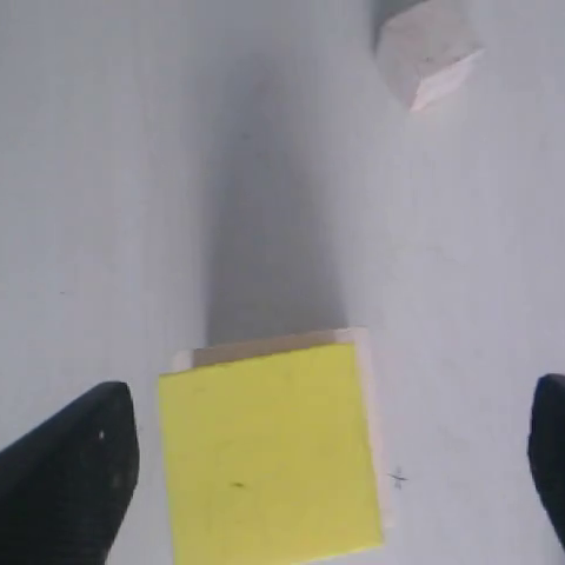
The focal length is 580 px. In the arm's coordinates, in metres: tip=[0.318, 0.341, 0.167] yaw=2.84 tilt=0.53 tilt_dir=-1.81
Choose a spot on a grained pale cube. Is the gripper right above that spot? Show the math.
Grained pale cube: pixel (429, 47)
Spot straight below the gripper: (333, 403)
Error right in the picture ≈ 0.049 m
Error up in the picture ≈ 0.181 m
Picture right, in the arm's axes = (cos(yaw), sin(yaw)) = (cos(2.84), sin(2.84)) = (-0.955, 0.297)
Picture up, in the arm's axes = (-sin(yaw), cos(yaw)) = (-0.297, -0.955)
Move = error right · picture right + error up · picture up = 0.049 · (-0.955, 0.297) + 0.181 · (-0.297, -0.955) = (-0.101, -0.158) m
New position = tip + move = (0.318, 0.341) + (-0.101, -0.158) = (0.217, 0.183) m
Length of the move = √((-0.101)² + (-0.158)²) = 0.188 m
Lined up (within 0.02 m)? 0.188 ≥ 0.02, so no
